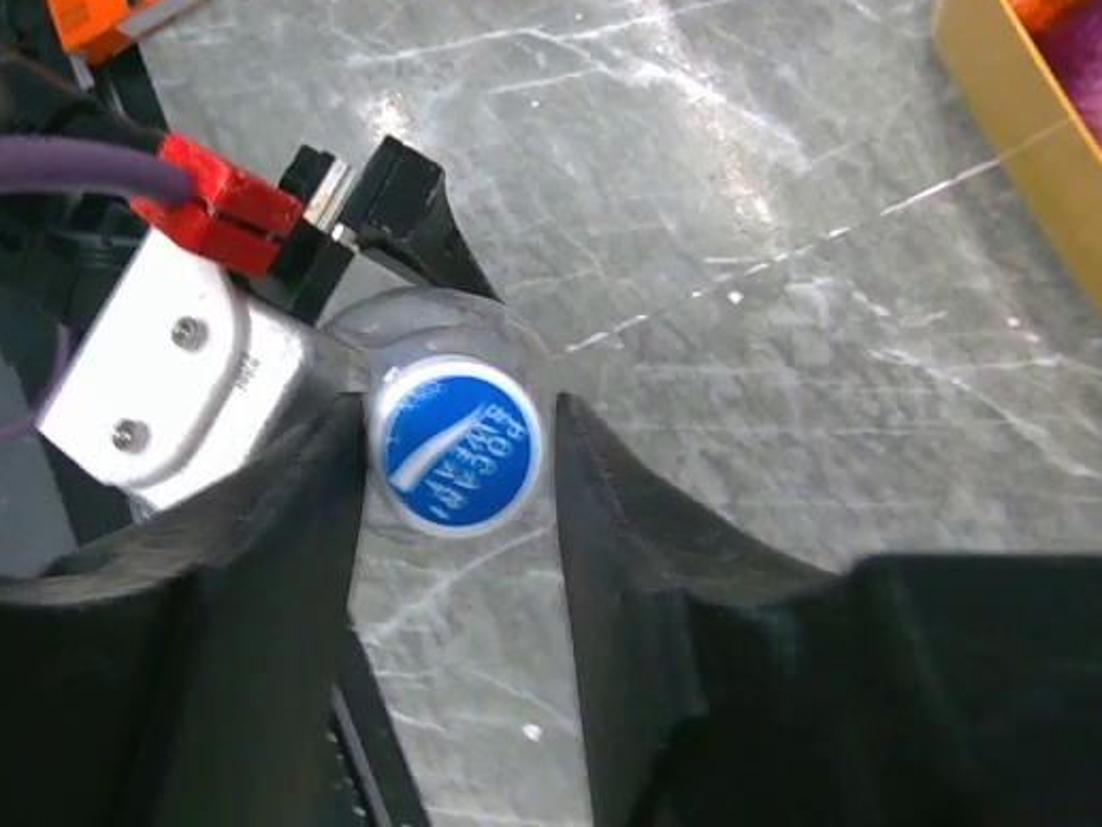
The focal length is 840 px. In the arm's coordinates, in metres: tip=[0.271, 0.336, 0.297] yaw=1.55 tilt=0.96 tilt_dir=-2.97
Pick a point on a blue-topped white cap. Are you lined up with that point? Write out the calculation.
Blue-topped white cap: at (455, 423)
Going straight down, the gripper lands at: (457, 414)
Error right in the picture: about 0.005 m
Error up in the picture: about -0.001 m
Picture right, in the arm's axes = (cos(yaw), sin(yaw)) = (cos(1.55), sin(1.55)) = (0.021, 1.000)
Picture up, in the arm's axes = (-sin(yaw), cos(yaw)) = (-1.000, 0.021)
Move = error right * picture right + error up * picture up = 0.005 * (0.021, 1.000) + (-0.001) * (-1.000, 0.021) = (0.001, 0.005) m
Target = tip + move = (0.271, 0.336) + (0.001, 0.005) = (0.272, 0.341) m
Distance to move = sqrt(0.001^2 + 0.005^2) = 0.005 m
Lined up (within 0.02 m)? 0.005 < 0.02, so yes
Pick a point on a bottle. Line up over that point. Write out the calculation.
Bottle: at (459, 369)
Going straight down, the gripper lands at: (457, 414)
Error right in the picture: about 0.006 m
Error up in the picture: about 0.008 m
Picture right, in the arm's axes = (cos(yaw), sin(yaw)) = (cos(1.55), sin(1.55)) = (0.021, 1.000)
Picture up, in the arm's axes = (-sin(yaw), cos(yaw)) = (-1.000, 0.021)
Move = error right * picture right + error up * picture up = 0.006 * (0.021, 1.000) + 0.008 * (-1.000, 0.021) = (-0.008, 0.006) m
Target = tip + move = (0.271, 0.336) + (-0.008, 0.006) = (0.263, 0.342) m
Distance to move = sqrt((-0.008)^2 + 0.006^2) = 0.010 m
Lined up before moving (within 0.02 m)? 0.010 < 0.02, so yes
